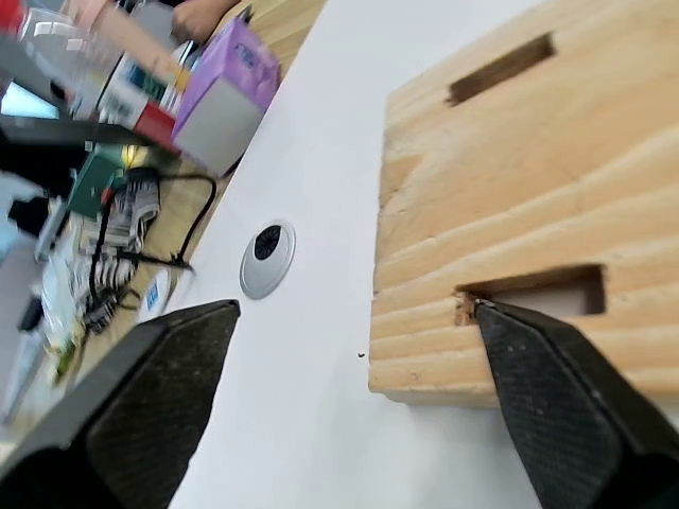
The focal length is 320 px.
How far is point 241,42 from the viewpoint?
34.8 centimetres

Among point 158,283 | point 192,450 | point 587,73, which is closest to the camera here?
point 192,450

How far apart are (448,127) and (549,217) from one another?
57 mm

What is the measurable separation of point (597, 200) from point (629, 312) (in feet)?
0.106

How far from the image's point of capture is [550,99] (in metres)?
0.107

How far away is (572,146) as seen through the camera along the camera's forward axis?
0.099 m

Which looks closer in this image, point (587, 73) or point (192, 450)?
point (192, 450)

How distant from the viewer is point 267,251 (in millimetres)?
238

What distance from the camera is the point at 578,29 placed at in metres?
0.109

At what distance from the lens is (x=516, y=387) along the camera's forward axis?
0.246 ft

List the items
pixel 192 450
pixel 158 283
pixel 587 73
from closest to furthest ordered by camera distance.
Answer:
pixel 192 450 → pixel 587 73 → pixel 158 283

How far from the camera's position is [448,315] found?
0.104m

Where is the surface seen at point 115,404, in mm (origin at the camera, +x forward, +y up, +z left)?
(52, -20, 38)

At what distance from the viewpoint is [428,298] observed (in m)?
0.111

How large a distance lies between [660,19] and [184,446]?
0.178 metres

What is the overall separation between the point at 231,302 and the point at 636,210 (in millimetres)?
116

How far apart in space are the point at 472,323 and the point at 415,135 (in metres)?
0.085

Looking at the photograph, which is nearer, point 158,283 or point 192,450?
point 192,450

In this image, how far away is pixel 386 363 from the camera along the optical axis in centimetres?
11.3

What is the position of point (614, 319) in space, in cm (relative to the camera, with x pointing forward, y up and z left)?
(8.1, -1.0, -6.7)

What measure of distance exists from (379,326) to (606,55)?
4.55 inches

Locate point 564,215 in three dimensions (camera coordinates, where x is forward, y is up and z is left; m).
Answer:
(0.094, 0.019, -0.063)

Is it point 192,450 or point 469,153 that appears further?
point 469,153
